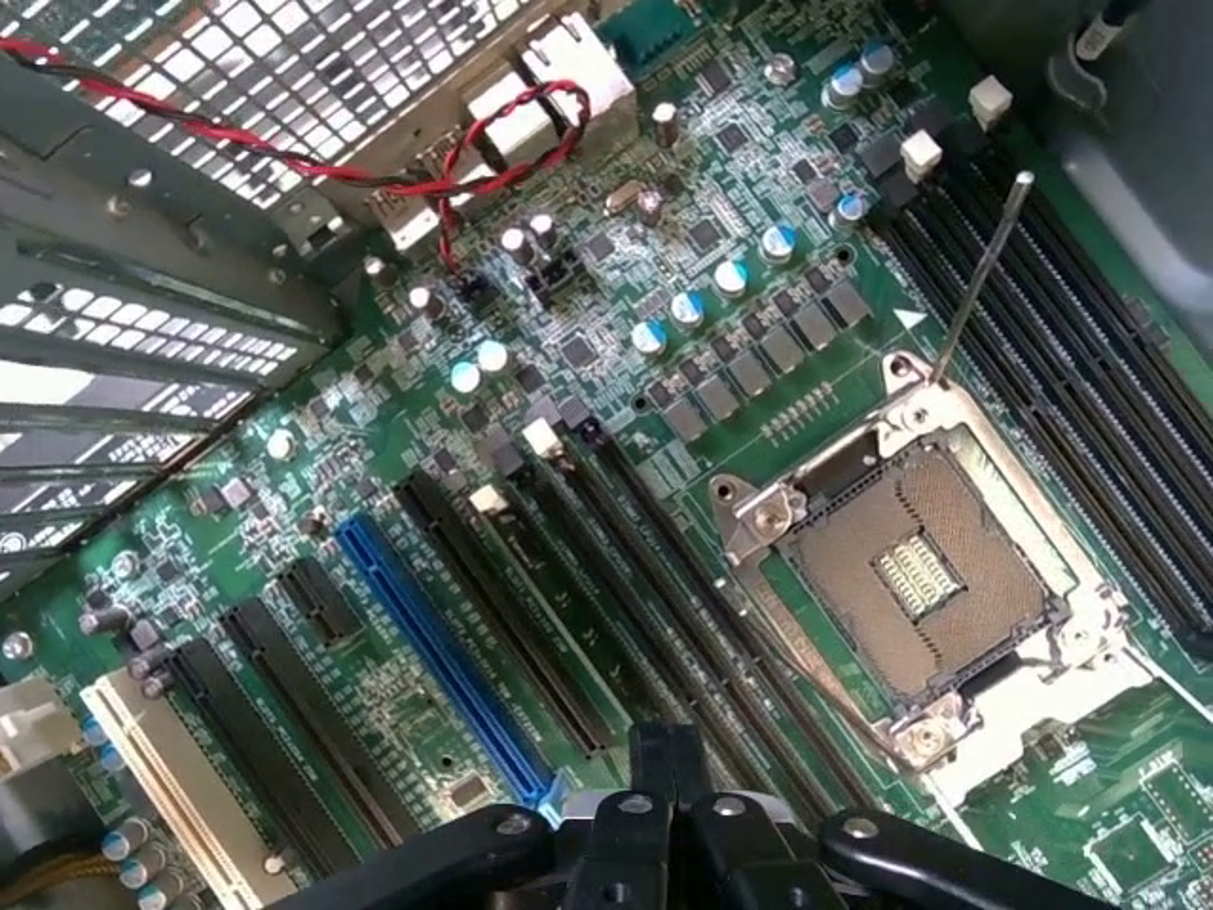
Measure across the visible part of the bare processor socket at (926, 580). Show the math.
Physical span ≈ 7.9 cm
Endpoints: (800, 668), (1048, 497)
Span in the image = √((1048 - 800)² + (668 - 497)²) = 301 px
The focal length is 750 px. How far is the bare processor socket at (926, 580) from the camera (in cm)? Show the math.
Depth = focal length · physical span / span in the image = 750 · 7.9 / 301 = 19.7 cm
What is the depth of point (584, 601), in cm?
19.8
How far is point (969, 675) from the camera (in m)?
0.195
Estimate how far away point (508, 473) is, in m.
0.186
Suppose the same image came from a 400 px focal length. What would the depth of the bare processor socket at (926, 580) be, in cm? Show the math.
Depth = focal length · physical span / span in the image = 400 · 7.9 / 301 = 10.5 cm
